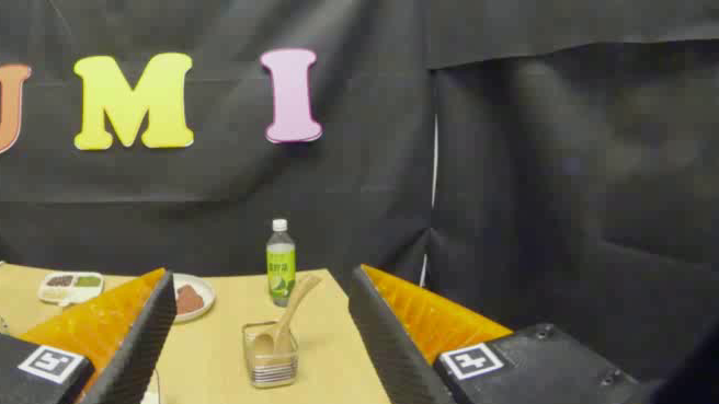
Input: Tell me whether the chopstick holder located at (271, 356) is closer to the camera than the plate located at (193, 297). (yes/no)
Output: Yes.
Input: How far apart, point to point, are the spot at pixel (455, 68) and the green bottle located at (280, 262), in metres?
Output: 0.798 meters.
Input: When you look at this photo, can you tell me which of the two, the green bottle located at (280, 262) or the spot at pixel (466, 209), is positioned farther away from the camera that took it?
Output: The spot at pixel (466, 209).
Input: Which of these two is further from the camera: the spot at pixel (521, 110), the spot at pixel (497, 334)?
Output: The spot at pixel (521, 110).
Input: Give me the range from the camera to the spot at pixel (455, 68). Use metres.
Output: 0.982 meters.
